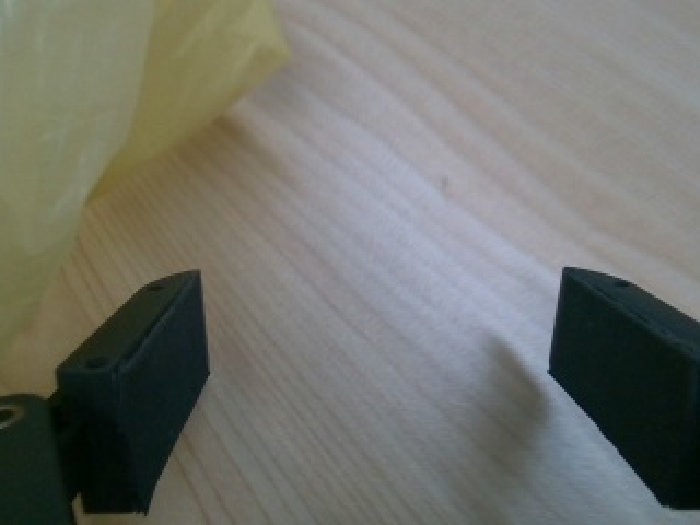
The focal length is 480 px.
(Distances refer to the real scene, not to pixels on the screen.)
est. distance pixel (677, 154) to pixel (626, 421): 10.6 cm
pixel (92, 320)/pixel (609, 401) farther from lens: pixel (92, 320)
camera depth of pixel (677, 154): 14.5 cm
pixel (659, 414) distance to camera: 6.9 cm
nearest to cam (pixel (626, 421)|pixel (639, 232)): pixel (626, 421)
pixel (447, 184) camera distance: 13.5 cm
